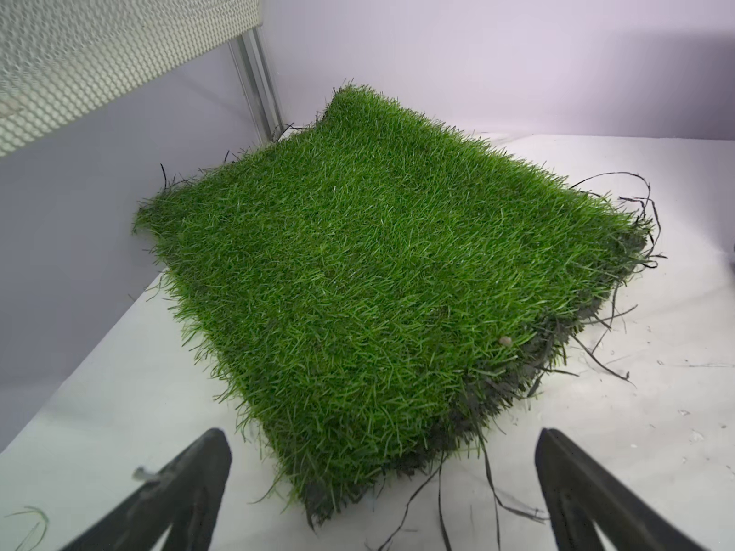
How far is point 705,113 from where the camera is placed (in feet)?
1.038

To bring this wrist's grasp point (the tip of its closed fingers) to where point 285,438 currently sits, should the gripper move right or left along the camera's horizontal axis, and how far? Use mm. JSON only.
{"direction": "left", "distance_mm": 47}

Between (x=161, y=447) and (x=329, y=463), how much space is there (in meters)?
0.101

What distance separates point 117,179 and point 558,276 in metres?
0.363

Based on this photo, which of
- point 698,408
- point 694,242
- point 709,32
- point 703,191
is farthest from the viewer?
point 709,32

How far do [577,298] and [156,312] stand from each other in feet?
0.951

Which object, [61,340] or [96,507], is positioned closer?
[96,507]

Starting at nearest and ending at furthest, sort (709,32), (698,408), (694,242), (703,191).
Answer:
(698,408) < (694,242) < (703,191) < (709,32)

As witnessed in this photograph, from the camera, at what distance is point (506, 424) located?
15.9 cm

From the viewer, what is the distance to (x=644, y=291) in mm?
198

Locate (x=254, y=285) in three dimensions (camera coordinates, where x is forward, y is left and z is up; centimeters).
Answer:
(22.3, 7.8, -0.6)

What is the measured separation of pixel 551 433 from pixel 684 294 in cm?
19.1

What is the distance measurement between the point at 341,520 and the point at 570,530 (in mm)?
102

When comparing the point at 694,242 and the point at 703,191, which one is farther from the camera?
the point at 703,191

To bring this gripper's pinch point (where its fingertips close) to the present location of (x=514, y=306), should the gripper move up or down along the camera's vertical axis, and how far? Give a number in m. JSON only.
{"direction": "up", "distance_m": 0.033}

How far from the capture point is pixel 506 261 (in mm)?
195

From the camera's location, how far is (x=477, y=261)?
0.199m

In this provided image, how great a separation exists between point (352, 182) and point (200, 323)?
15.8cm

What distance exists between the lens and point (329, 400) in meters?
0.162

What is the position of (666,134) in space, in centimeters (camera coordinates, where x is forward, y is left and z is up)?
(33.8, -35.2, 15.5)

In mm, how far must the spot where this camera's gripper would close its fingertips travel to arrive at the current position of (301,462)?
73

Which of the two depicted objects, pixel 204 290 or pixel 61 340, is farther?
pixel 61 340

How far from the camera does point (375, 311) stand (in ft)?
0.623

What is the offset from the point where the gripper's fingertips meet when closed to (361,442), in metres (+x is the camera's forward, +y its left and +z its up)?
(0.051, 0.009, -0.024)

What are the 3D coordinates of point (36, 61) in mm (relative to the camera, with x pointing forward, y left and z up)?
(111, 111, 68)

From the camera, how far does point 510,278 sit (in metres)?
0.187

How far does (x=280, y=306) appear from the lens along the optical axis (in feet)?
0.680
